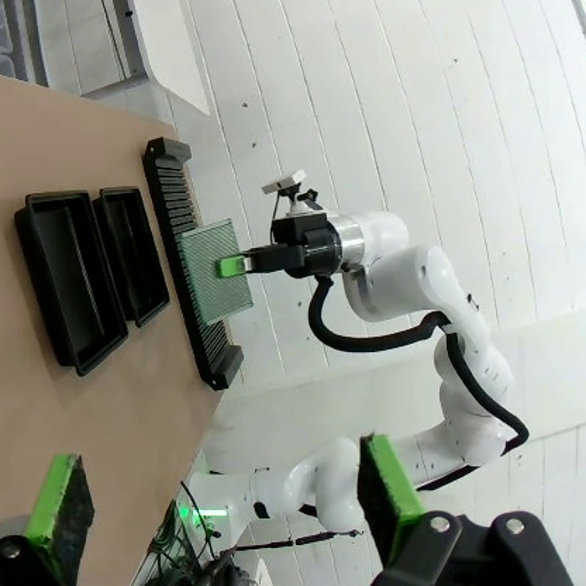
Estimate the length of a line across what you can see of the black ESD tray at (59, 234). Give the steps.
Real size ≈ 19.0 cm
Opposite edges: (47, 193), (96, 363)
Apparent size = √((96 - 47)² + (363 - 193)²) = 177 px
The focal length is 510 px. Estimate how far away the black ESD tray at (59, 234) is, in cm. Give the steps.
Distance = focal length · real size / apparent size = 510 · 19.0 / 177 = 54.7 cm
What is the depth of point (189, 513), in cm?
103.1
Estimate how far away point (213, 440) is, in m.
2.20
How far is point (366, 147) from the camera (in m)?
1.96
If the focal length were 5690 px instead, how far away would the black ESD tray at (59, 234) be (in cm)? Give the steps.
Distance = focal length · real size / apparent size = 5690 · 19.0 / 177 = 610.8 cm
